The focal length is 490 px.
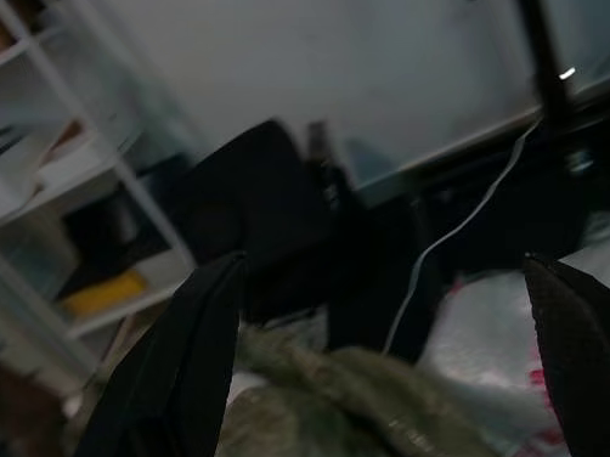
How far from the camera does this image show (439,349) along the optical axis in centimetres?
82.3

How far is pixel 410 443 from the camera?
0.605m

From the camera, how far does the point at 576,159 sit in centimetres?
123.3

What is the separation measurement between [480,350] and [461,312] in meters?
0.085

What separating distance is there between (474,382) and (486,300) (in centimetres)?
15.6

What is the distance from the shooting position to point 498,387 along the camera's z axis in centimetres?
72.8

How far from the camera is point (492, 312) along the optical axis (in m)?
0.822

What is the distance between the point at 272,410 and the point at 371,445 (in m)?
0.144

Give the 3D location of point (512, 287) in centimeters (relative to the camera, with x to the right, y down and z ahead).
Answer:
(35.8, 10.1, 85.0)

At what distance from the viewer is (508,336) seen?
2.552 ft

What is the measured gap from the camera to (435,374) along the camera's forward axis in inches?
31.32

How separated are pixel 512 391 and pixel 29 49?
1.260 meters

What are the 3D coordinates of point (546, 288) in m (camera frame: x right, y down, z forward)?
(0.051, 0.013, 0.104)

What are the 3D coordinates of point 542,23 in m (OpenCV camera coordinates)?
(0.567, -0.489, 1.137)

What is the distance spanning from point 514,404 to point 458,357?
10.8 cm

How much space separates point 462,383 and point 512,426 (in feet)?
0.291

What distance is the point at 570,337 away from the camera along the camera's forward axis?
0.304ft

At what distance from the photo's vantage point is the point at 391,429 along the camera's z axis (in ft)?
2.061
